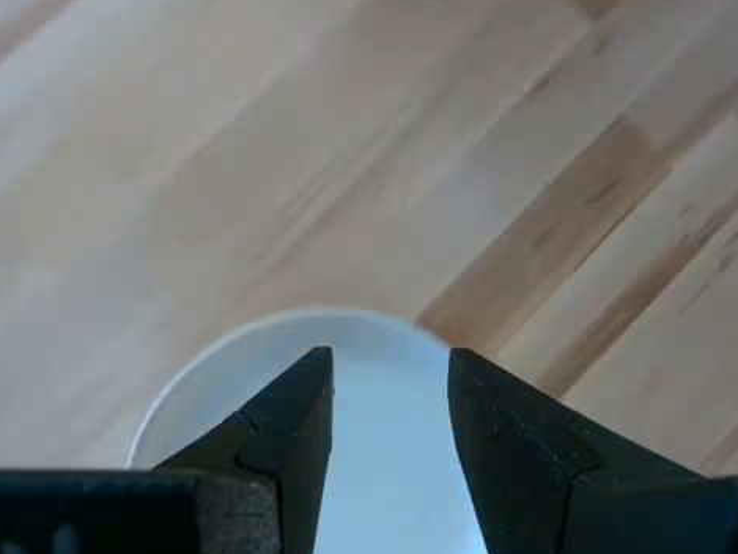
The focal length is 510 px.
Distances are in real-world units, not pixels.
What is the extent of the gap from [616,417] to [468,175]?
0.157 meters

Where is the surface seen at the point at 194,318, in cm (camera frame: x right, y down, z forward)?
(-8.5, 2.0, 24.4)

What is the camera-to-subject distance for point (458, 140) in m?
0.267

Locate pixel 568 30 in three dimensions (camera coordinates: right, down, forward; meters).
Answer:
(0.107, -0.133, 0.278)

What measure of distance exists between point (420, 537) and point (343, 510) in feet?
0.141

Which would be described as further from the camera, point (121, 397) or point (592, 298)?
point (592, 298)

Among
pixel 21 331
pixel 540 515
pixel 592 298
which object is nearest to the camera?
pixel 540 515

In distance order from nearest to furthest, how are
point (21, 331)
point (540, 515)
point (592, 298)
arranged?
point (540, 515) → point (21, 331) → point (592, 298)

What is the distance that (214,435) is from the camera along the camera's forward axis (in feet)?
0.219

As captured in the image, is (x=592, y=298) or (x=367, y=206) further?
(x=592, y=298)

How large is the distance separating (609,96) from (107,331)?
288 millimetres

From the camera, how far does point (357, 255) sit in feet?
0.847

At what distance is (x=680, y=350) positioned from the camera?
29.1 cm

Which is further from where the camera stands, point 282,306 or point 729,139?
point 729,139

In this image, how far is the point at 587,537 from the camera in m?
0.057

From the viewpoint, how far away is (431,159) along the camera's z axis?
265 millimetres

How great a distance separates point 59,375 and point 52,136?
0.112 meters

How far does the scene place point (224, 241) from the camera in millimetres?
246

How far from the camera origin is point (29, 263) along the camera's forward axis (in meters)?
0.231

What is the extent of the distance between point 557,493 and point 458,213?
21.4cm

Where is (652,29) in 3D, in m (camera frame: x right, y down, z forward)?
(0.157, -0.137, 0.286)

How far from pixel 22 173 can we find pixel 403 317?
0.636ft

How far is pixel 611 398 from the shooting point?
0.284 m
